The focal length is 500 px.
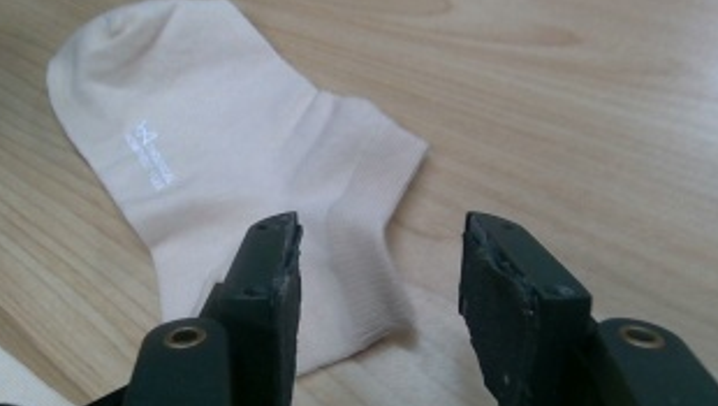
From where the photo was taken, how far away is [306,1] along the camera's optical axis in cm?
21.9

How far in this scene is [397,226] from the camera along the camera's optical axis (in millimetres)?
152

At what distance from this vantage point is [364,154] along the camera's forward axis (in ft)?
0.55

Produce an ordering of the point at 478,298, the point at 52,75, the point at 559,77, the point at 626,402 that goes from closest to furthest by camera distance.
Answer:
the point at 626,402
the point at 478,298
the point at 559,77
the point at 52,75

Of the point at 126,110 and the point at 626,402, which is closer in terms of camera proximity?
the point at 626,402

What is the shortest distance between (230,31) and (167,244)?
0.10m

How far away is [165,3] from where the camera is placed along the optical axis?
0.22 m

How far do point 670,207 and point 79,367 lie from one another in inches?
6.86

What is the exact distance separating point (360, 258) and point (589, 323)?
7.9 centimetres

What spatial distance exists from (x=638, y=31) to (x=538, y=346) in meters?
0.15

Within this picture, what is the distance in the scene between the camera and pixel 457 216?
0.15 metres

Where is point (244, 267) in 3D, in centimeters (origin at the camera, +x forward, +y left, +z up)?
(8.2, 1.9, -1.1)

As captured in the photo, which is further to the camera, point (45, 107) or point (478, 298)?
point (45, 107)

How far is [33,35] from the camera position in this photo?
0.24 metres

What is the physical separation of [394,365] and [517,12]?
141mm

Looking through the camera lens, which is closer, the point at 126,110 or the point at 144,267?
the point at 144,267

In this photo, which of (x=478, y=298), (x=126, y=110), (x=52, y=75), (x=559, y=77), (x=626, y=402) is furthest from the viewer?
(x=52, y=75)

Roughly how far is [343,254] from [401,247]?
1.7 centimetres

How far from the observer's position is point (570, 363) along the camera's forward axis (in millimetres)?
75

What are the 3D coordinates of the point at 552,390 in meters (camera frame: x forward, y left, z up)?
(0.076, -0.030, -0.029)

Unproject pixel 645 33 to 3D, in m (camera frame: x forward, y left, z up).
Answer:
(0.180, -0.099, 0.058)

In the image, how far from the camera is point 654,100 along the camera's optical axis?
0.16 metres

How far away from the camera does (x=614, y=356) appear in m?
0.07
